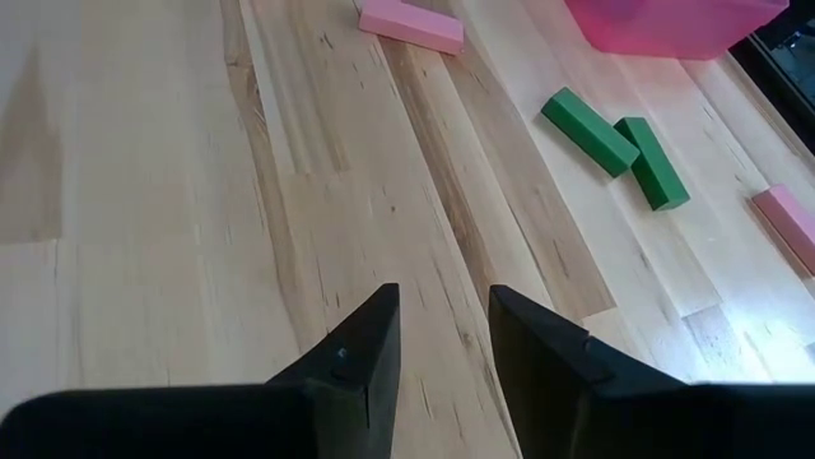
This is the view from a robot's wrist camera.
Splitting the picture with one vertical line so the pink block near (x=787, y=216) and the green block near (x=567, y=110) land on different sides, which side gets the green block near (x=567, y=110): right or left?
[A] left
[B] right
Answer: A
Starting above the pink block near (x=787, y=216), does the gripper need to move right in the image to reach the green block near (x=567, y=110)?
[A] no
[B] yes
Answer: A
